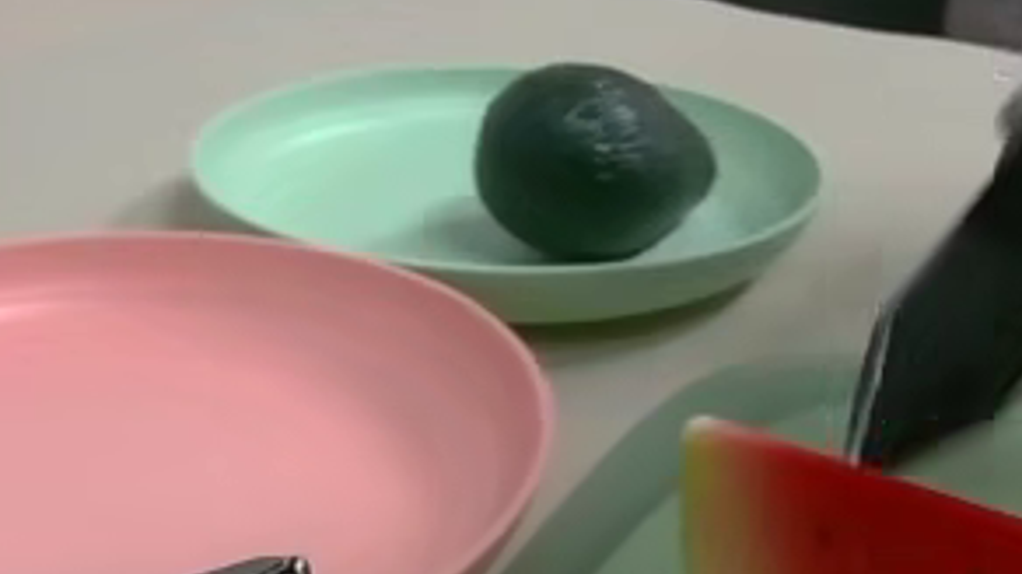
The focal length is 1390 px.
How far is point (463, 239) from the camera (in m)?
0.423
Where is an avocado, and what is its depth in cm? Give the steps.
Pixel: (593, 162)
Endpoints: (509, 85), (660, 236)
Span in pixels = √((660 - 509)² + (236 - 85)²) = 214 px
Actual span ≈ 6.0 cm
Depth = focal length · actual span / span in pixels = 1390 · 6.0 / 214 = 39.0 cm
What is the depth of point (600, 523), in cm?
28.3
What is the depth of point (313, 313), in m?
0.346
